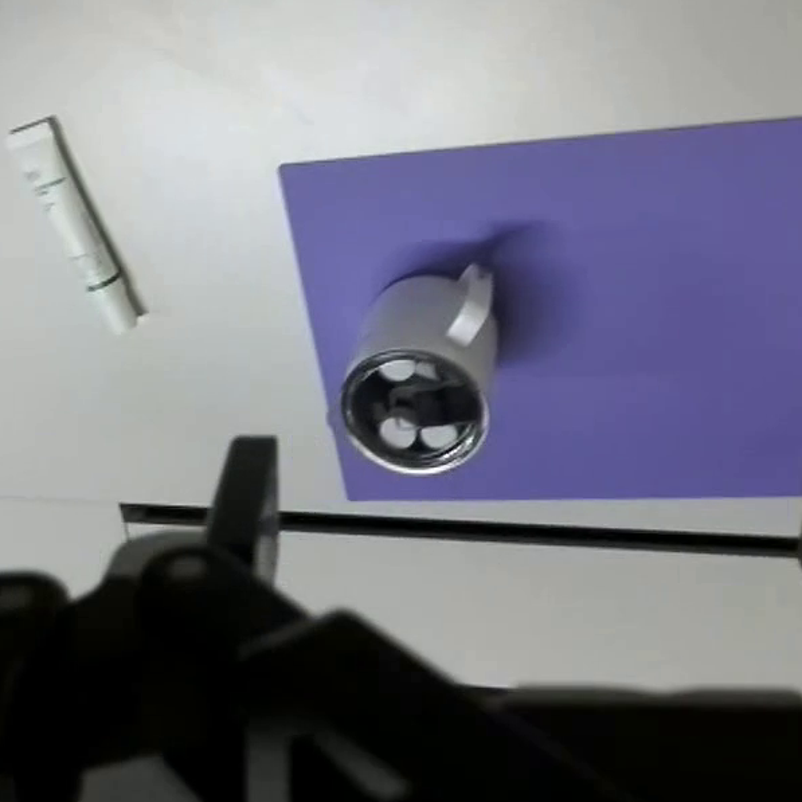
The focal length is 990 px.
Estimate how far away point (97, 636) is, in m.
0.111
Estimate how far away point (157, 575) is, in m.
0.113
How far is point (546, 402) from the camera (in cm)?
65.3
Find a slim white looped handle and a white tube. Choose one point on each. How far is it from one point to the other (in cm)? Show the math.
Slim white looped handle: pixel (480, 281), depth ≈ 56.4 cm
White tube: pixel (38, 149), depth ≈ 61.2 cm
Gap in the image plane ≈ 28.2 cm
Depth gap = 61.2 - 56.4 = 4.8 cm
Distance = √(gap in the image plane² + depth gap²) = √(28.2² + 4.8²) = 28.6 cm
